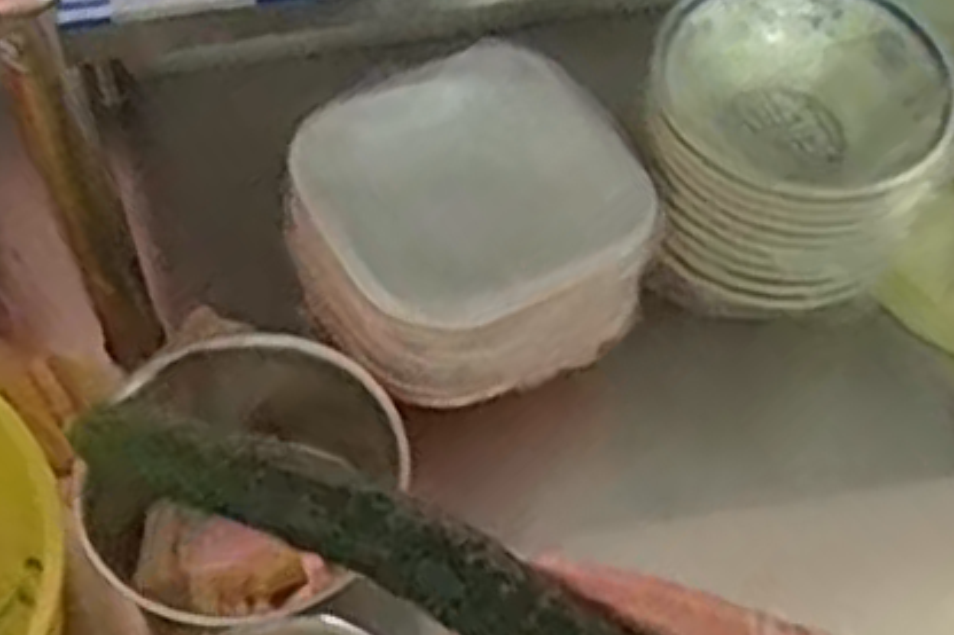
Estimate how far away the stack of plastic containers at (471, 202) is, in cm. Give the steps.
Edge pixels: (305, 301), (645, 166)
Actual span ≈ 21.4 cm
Span in the image = √((645 − 305)² + (301 − 166)²) = 366 px
Focal length ≈ 1340 px
Depth = focal length × actual span ÷ span in the image = 1340 × 21.4 ÷ 366 = 78.3 cm
